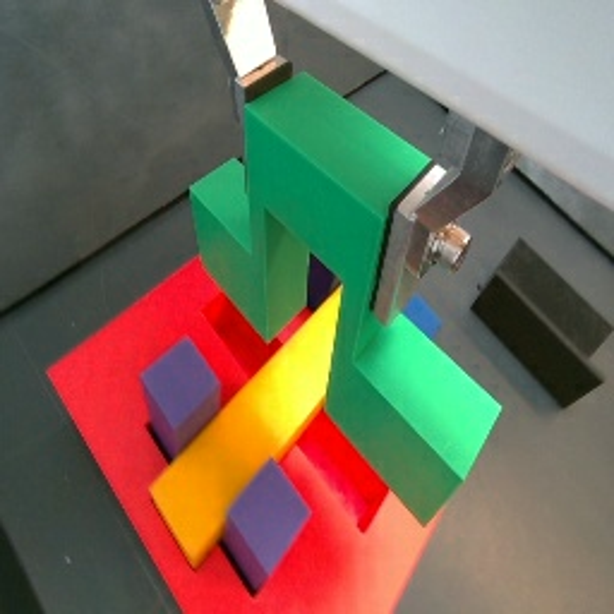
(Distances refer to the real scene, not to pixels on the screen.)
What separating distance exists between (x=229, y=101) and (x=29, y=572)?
1.179 ft

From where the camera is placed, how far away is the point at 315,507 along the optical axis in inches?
9.44

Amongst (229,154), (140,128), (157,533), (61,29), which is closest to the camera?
(157,533)

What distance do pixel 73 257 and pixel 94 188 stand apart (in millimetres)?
51

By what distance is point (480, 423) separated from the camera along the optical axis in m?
0.14

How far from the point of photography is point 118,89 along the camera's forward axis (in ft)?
1.11

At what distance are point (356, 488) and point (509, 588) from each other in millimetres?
136

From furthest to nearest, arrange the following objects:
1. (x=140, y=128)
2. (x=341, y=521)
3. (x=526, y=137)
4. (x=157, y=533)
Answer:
(x=140, y=128), (x=341, y=521), (x=157, y=533), (x=526, y=137)

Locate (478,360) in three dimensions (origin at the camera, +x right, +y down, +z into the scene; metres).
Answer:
(0.184, 0.040, 0.386)

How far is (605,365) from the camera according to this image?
42.1 centimetres

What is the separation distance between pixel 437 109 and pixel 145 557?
1.922 ft

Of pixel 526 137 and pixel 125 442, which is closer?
pixel 526 137

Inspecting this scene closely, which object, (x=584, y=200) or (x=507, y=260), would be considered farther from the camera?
(x=584, y=200)

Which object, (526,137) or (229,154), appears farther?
(229,154)

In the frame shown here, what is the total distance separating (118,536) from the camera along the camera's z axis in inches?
10.10

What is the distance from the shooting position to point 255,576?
19.5 centimetres

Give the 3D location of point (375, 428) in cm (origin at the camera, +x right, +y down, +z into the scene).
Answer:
(3.2, 3.7, 15.8)

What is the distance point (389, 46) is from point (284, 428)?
18.2 cm

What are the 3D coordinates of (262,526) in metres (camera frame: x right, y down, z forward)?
(-0.018, 0.077, 0.178)

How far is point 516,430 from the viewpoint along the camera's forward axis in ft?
1.18

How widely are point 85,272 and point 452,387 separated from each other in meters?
0.32

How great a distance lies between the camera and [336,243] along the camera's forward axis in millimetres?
127

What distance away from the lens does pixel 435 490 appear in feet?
0.47
